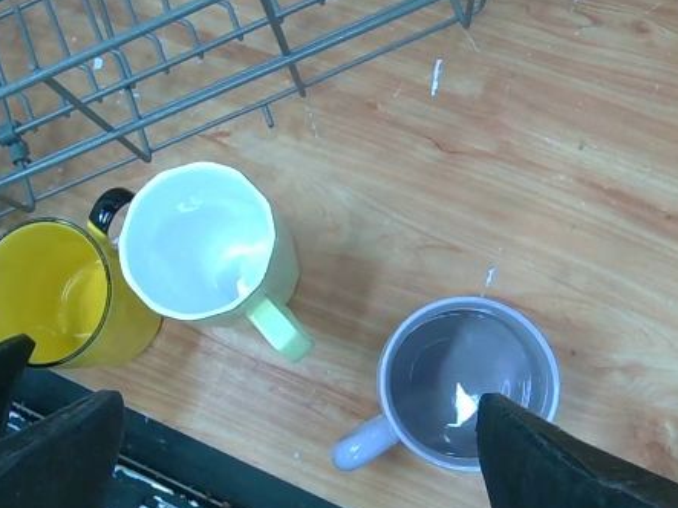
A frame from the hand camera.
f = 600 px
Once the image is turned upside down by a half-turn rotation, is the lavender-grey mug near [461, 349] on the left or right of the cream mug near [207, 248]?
left
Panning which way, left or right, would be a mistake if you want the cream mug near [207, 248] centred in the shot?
right
